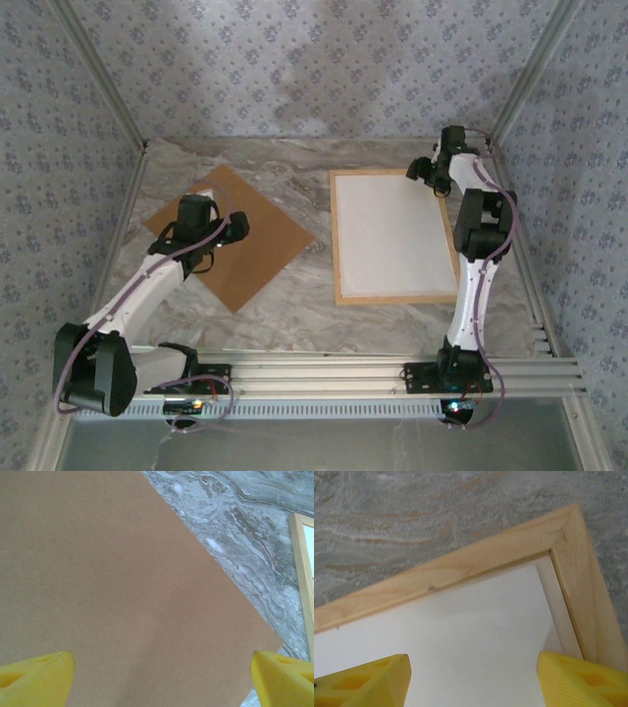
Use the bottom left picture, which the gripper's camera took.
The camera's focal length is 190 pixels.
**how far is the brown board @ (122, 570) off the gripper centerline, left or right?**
Should be 4.9 centimeters left.

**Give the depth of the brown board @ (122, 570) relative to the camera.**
About 24.3 centimeters.

